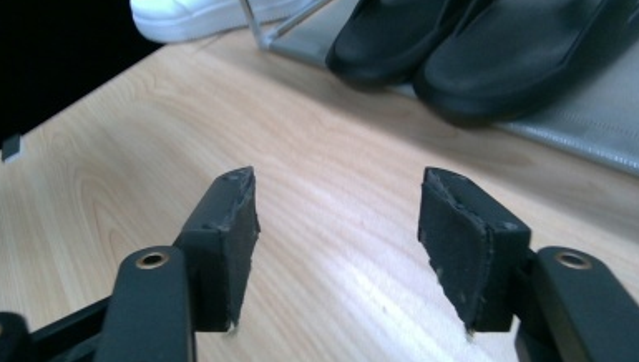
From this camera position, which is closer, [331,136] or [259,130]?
[331,136]

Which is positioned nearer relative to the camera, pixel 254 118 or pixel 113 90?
pixel 254 118

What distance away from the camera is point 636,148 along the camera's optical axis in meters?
0.208

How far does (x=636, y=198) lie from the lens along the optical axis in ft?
0.638

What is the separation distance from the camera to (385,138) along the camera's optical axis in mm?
270

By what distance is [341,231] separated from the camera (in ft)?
0.745

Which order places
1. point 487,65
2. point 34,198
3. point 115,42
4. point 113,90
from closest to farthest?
point 487,65 → point 34,198 → point 113,90 → point 115,42

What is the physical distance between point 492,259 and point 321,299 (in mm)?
145

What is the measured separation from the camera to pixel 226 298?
0.239 ft

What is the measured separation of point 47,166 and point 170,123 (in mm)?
142

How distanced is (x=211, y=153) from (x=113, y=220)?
0.312 ft

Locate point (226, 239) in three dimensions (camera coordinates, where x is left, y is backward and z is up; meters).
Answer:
(0.018, -0.070, -0.011)

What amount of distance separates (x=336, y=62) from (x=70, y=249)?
0.258 metres

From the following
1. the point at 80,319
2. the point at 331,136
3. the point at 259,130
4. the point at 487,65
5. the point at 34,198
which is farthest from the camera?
the point at 34,198

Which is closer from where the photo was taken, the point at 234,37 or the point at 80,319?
the point at 80,319

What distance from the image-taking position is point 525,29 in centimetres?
25.3

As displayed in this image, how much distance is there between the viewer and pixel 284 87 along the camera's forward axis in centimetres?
34.7

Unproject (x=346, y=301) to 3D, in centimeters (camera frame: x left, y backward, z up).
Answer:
(-1.4, -19.8, -6.6)

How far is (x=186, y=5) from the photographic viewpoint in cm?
45.2

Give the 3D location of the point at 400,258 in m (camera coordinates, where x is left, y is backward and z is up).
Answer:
(-0.046, -0.206, -0.044)

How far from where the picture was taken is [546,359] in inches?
2.44

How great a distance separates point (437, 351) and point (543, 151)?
0.462 feet

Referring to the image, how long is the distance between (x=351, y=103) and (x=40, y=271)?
28.0 cm
